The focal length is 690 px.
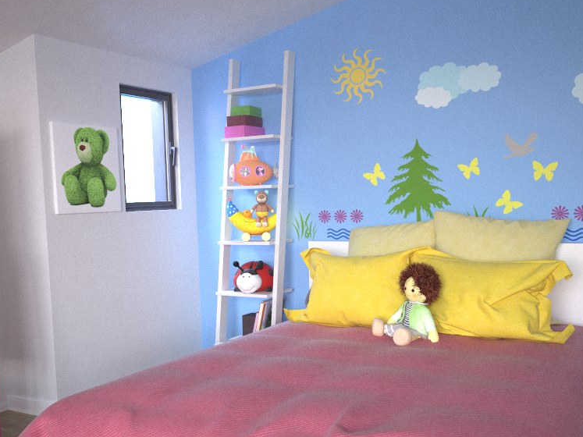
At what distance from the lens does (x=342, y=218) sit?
12.6 ft

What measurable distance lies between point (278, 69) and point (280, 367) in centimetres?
214

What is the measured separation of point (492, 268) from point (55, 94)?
2.17 metres

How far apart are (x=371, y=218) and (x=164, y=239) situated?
1.22m

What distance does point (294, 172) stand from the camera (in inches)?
156

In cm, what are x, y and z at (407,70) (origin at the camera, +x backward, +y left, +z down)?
(-364, -59, -75)

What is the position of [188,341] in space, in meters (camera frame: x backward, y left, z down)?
(-4.22, 0.64, 0.76)

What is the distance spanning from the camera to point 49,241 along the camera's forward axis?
10.7 feet

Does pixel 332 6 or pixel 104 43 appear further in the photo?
pixel 332 6

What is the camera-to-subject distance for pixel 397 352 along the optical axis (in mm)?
2536

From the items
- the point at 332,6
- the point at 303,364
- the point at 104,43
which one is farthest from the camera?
the point at 332,6

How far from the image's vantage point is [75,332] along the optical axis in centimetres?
340

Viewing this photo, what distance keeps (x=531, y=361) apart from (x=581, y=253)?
97cm

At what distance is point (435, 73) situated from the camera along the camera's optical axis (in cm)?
357

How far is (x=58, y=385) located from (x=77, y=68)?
1.58 metres

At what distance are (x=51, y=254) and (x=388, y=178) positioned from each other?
176 cm

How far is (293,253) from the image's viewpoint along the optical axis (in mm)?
3999

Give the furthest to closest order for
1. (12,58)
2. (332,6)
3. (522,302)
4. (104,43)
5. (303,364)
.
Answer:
(332,6) > (104,43) > (12,58) > (522,302) > (303,364)

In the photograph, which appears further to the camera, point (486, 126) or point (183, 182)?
point (183, 182)

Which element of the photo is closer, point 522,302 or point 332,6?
point 522,302

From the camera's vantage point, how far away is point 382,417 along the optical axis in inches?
73.3

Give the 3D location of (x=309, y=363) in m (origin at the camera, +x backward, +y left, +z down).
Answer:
(-2.40, -0.06, 0.51)

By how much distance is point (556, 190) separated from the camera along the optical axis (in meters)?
3.32
